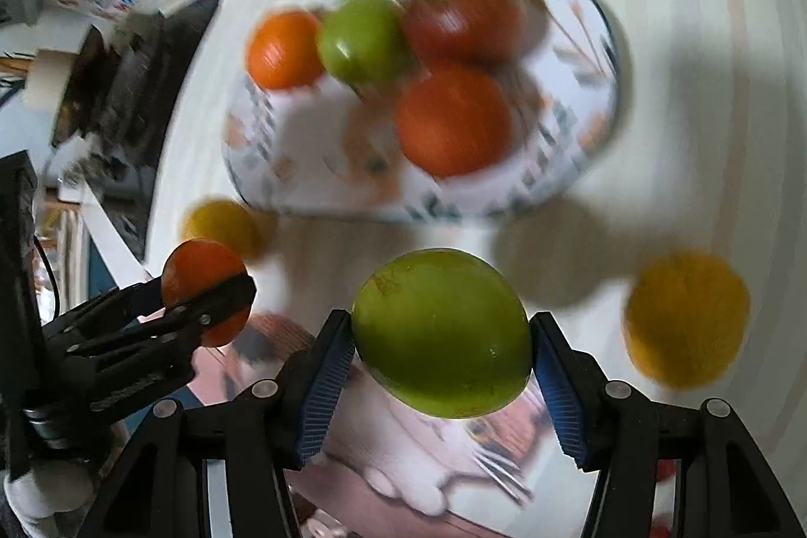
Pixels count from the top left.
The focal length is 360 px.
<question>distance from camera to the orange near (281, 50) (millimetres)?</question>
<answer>Depth: 197 mm.</answer>
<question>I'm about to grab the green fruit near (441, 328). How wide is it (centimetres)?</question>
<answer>roughly 5.3 cm</answer>
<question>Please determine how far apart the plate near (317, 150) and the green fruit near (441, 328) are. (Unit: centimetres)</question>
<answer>Straight line: 17.5 cm.</answer>
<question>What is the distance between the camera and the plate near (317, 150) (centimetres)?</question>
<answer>That's 23.0 cm.</answer>
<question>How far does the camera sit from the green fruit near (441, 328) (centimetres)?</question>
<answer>Estimated at 9.7 cm.</answer>
